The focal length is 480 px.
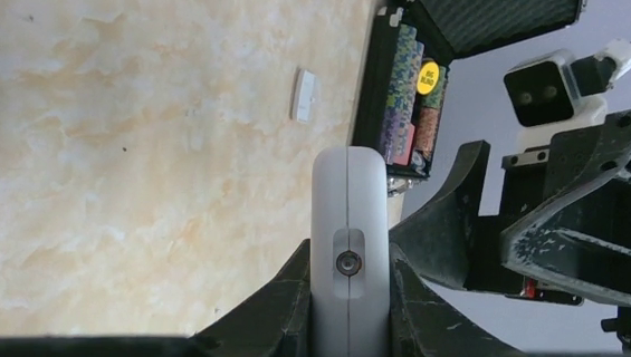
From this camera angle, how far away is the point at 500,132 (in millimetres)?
825

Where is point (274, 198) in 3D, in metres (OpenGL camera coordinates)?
(-0.038, -0.019, -0.464)

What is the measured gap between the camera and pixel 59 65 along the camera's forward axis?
255 mm

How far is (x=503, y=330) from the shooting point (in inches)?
32.97

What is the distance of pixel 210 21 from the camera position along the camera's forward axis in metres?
0.345

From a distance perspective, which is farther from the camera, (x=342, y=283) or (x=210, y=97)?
(x=210, y=97)

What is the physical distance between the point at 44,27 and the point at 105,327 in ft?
0.591

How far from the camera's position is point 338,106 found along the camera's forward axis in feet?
1.815

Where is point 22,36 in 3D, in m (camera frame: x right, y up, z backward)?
(-0.137, 0.067, -0.236)

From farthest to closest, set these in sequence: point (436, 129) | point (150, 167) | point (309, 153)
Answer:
point (436, 129)
point (309, 153)
point (150, 167)

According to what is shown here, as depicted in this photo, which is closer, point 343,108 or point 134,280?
point 134,280

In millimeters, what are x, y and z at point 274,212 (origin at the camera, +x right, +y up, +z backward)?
(-39, -33, -468)

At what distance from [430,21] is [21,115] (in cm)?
54.3

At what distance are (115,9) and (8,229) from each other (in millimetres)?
130

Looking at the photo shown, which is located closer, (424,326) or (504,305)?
(424,326)

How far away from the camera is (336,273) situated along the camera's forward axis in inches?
3.85

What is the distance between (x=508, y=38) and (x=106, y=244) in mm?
692

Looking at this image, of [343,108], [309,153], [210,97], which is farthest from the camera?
[343,108]

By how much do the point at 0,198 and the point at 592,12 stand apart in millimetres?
848

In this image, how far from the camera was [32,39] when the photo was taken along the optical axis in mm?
241

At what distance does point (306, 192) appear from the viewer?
1.714 ft

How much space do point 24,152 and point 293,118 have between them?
10.06 inches

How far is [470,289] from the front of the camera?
0.951 feet
